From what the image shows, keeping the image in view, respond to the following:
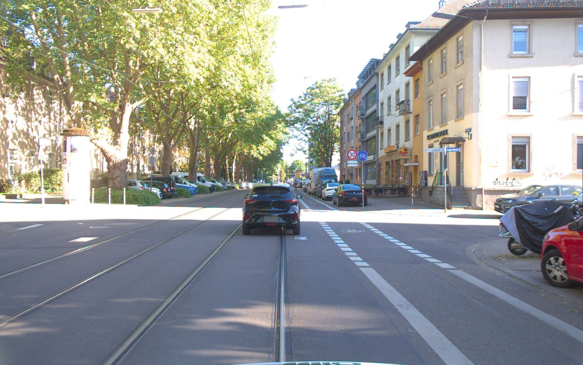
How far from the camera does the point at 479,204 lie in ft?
83.7

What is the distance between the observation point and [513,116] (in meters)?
25.9

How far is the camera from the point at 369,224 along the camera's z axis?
1810 centimetres

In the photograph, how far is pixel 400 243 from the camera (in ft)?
42.7

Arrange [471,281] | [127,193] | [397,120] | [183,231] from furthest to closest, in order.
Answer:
[397,120], [127,193], [183,231], [471,281]

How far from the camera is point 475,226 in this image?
1815 centimetres

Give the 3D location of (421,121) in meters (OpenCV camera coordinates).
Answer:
(9.80, -4.33, 38.48)

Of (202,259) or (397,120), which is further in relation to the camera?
(397,120)

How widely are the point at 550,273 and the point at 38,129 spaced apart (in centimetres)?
4663

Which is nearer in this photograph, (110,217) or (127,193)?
(110,217)

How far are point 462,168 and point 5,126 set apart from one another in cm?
3496

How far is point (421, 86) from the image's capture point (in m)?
38.4

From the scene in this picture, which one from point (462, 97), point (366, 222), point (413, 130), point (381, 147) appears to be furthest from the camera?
point (381, 147)

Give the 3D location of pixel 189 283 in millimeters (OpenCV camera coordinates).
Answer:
(-1681, 1544, 7672)

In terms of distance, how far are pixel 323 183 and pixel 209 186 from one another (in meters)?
18.8

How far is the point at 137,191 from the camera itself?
107ft

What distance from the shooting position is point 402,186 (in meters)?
43.8

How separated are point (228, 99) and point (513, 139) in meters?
22.2

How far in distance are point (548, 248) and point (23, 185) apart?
39.5m

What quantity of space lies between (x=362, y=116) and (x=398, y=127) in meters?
17.3

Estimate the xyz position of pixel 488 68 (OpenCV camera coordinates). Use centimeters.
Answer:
(1019, -561, 2599)

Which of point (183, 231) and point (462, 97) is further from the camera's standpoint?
point (462, 97)

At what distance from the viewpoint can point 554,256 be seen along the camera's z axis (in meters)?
7.67
